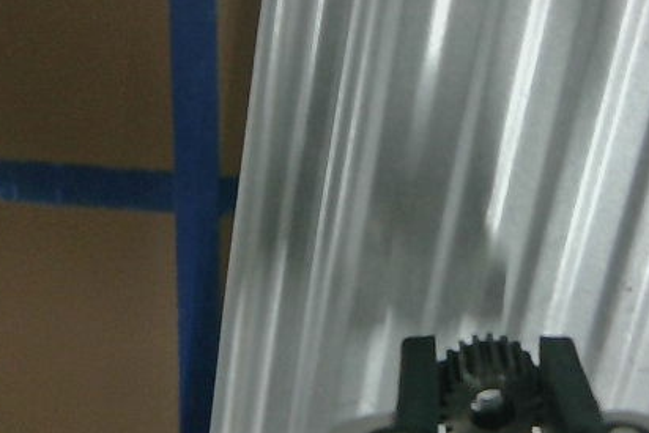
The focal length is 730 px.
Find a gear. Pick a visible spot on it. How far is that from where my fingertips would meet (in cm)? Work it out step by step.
Where the fingertips would meet: pixel (487, 383), depth ≈ 16.0 cm
Gear: pixel (490, 403), depth ≈ 13.3 cm
Ahead = object depth - fingertip depth = 13.3 - 16.0 = -2.7 cm
Right of the fingertips ≈ -0.1 cm
Down from the fingertips ≈ -0.6 cm
Total distance = √(ahead² + right² + down²) = √((-2.7)² + (-0.1)² + (-0.6)²) = 2.8 cm
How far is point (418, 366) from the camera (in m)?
0.138
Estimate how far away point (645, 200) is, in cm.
16.3
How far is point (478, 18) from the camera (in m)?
0.152
